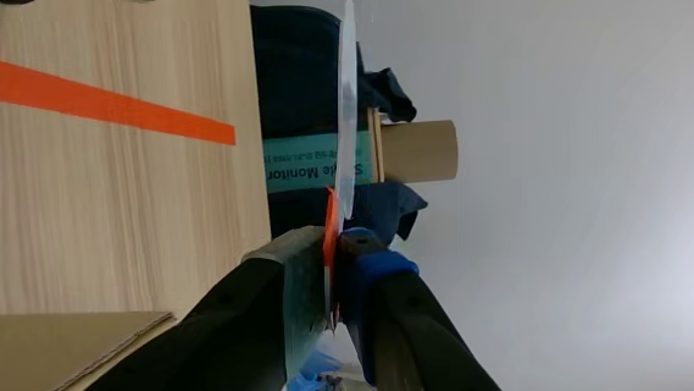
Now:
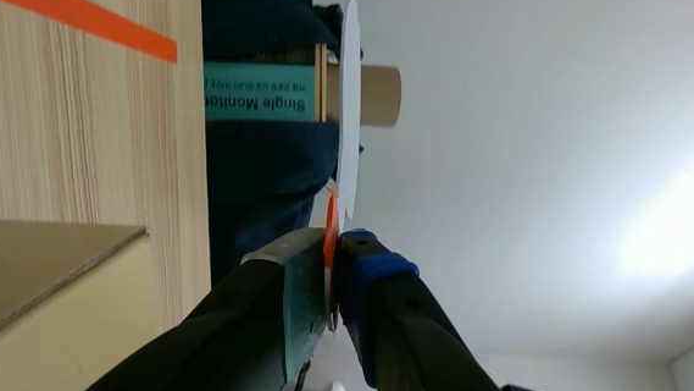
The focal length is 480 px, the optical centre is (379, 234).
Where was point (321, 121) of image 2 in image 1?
[379, 181]
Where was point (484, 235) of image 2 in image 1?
[573, 278]
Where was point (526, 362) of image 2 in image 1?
out of view
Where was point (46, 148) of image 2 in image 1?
[110, 238]
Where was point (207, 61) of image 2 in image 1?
[267, 139]
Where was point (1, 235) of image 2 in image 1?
[44, 329]
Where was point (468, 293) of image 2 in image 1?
[564, 342]
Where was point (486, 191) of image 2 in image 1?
[568, 232]
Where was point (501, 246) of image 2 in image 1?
[594, 288]
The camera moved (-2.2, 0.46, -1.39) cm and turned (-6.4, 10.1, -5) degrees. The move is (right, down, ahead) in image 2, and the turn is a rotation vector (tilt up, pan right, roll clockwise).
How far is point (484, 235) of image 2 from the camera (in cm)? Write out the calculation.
In image 1: (573, 278)
Lens distortion: small
Corrected for the turn = (573, 278) rotated by (6.4, -10.1, 5) degrees = (478, 236)
Parallax in x = 478 - 484 = -6 px, too small to triangulate
Estimated depth ≈ 159.8 cm
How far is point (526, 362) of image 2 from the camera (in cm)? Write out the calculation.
In image 1: out of view, so can't triangulate
Estimated depth ≈ 245.8 cm
